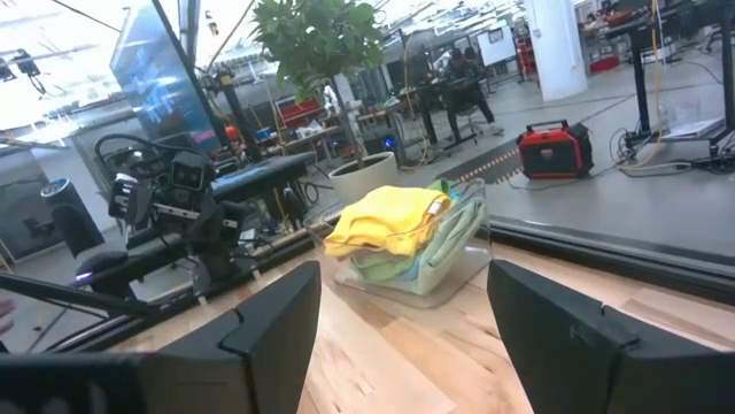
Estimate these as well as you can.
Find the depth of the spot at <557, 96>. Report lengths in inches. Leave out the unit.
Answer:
180.7
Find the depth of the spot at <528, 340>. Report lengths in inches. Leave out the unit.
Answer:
3.5
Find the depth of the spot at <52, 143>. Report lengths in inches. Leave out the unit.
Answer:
158.9
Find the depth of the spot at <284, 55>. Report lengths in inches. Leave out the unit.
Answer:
24.2
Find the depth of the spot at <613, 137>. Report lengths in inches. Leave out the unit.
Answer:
132.0
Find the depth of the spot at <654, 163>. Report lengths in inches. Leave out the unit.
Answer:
105.0
